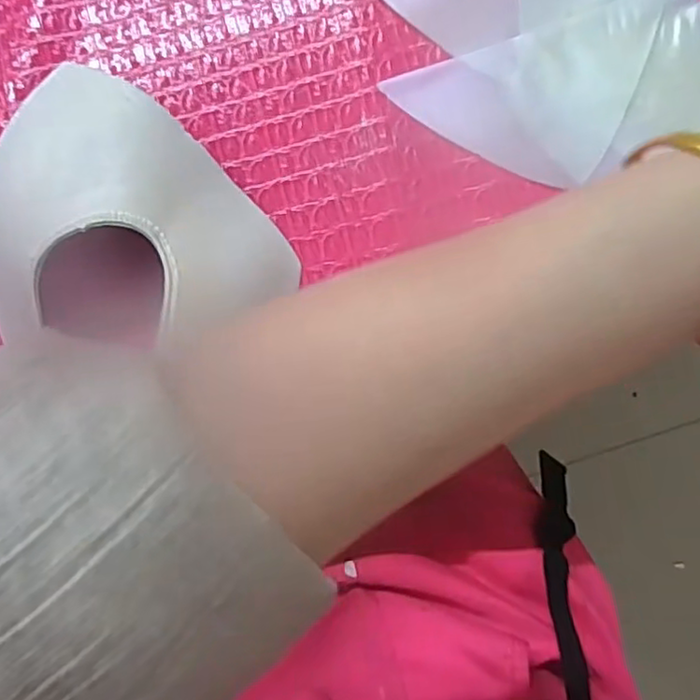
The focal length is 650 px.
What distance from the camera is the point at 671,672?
3.439ft

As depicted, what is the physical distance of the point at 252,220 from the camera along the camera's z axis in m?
0.319

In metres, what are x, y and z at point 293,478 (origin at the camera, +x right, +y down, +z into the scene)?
(-0.010, 0.022, 0.117)

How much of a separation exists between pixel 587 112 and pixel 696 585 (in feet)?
3.169

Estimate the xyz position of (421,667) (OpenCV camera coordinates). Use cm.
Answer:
(3.8, 16.8, 36.2)

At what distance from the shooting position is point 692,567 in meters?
1.038

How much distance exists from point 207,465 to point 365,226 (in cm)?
23.0

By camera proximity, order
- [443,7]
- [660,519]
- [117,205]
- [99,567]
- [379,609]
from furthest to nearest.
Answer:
[660,519], [379,609], [443,7], [117,205], [99,567]

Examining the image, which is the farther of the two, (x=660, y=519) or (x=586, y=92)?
(x=660, y=519)

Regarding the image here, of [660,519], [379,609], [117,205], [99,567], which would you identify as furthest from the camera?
[660,519]

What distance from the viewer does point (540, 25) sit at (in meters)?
0.314

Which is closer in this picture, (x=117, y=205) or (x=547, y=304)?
(x=547, y=304)

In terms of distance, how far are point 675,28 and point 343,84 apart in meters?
0.165

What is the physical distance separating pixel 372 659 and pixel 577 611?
0.140 meters

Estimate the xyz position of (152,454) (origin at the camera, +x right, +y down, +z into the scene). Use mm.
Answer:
(-34, 17, 111)

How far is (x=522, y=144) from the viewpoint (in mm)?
311

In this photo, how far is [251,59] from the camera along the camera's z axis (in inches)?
13.11

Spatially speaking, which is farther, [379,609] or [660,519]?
[660,519]

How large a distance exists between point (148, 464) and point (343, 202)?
237 millimetres

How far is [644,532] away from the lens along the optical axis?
1061 millimetres

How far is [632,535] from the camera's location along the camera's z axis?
3.507 feet

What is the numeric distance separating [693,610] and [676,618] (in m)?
0.029

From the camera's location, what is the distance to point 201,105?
1.096 ft
